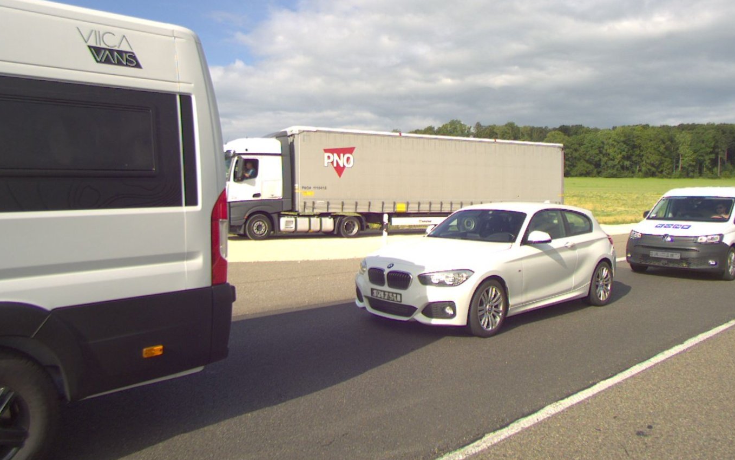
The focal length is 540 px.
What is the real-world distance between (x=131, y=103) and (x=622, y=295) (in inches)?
302

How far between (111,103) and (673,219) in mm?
10887

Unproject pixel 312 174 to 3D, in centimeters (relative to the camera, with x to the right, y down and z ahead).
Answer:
(-207, -204, 2012)

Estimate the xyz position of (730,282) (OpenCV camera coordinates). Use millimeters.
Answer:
(6456, 875, 9796)

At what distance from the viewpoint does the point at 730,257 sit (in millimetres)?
9983

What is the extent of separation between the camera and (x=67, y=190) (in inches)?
109

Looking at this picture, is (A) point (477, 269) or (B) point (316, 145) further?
(B) point (316, 145)

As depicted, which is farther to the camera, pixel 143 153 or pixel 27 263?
pixel 143 153

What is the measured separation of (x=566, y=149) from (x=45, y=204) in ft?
85.6

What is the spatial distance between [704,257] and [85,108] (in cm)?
1057

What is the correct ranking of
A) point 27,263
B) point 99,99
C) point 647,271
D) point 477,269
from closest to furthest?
point 27,263 < point 99,99 < point 477,269 < point 647,271

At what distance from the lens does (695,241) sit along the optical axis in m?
10.1

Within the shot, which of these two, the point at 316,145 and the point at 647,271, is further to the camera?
the point at 316,145

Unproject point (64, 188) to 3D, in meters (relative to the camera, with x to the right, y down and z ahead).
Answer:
(-1.58, -0.21, 2.76)

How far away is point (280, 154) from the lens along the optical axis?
19542 mm

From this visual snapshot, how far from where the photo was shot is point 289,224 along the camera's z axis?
788 inches

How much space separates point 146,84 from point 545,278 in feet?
16.8

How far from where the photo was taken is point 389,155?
21.6 m

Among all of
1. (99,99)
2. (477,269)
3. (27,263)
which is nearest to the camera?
(27,263)

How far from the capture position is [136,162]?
2.98 metres

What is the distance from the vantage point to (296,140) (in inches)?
784

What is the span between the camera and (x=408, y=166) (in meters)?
22.0

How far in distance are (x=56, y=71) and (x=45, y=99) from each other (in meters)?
0.17
